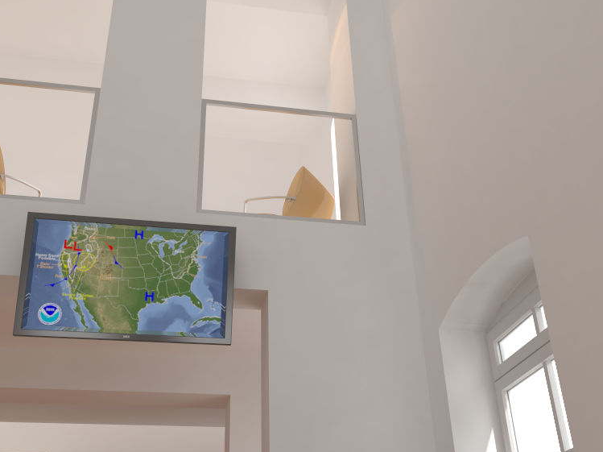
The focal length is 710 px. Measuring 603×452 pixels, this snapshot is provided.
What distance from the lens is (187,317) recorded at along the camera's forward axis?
15.6 ft

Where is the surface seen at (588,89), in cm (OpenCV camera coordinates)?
(132, -62, 330)

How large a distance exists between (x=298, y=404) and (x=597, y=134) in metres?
2.56

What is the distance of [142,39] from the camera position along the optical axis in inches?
238

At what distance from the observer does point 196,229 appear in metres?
4.91

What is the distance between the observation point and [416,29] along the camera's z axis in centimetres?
578

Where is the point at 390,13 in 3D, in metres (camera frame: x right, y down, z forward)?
(0.81, -1.93, 6.54)

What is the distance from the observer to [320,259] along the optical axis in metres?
5.30

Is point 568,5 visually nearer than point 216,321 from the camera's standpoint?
Yes

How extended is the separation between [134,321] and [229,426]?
2.70 meters

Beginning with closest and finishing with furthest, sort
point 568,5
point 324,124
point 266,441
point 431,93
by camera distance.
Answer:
1. point 568,5
2. point 266,441
3. point 431,93
4. point 324,124

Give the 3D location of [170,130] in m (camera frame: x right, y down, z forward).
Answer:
(-1.03, -0.75, 5.62)

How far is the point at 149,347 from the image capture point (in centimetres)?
706

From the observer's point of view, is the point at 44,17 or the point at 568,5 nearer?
the point at 568,5

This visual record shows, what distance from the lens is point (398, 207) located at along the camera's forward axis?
568cm

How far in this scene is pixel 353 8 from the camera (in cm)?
675

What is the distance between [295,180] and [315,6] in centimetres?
271

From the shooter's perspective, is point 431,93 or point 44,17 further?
point 44,17

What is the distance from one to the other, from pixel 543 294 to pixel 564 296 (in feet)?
0.65

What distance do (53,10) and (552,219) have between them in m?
6.43

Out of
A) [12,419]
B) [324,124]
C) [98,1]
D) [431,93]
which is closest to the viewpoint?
[431,93]

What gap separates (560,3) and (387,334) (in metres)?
2.49

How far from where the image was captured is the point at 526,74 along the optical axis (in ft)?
12.8
